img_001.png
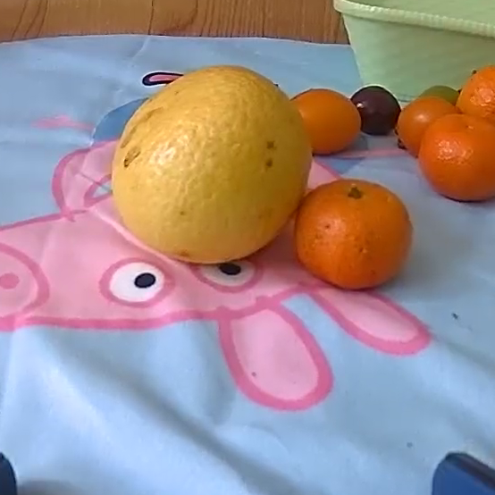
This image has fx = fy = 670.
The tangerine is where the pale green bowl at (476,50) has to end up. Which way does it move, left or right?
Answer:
left
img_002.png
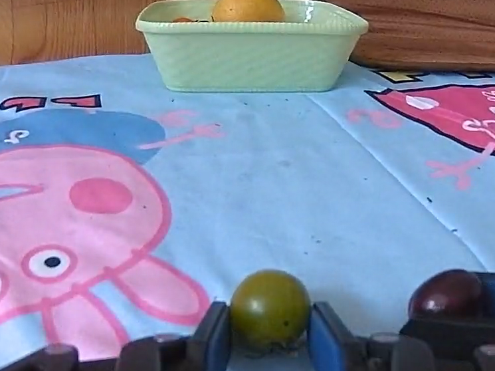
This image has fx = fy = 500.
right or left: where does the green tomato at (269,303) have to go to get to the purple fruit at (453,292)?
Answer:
right
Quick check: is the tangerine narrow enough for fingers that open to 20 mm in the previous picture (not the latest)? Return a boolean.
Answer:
false
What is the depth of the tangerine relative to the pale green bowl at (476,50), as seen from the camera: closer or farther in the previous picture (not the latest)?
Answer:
closer
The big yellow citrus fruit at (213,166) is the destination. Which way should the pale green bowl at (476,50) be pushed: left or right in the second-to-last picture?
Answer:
left
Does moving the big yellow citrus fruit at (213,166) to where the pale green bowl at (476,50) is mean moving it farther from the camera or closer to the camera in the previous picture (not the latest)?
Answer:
farther
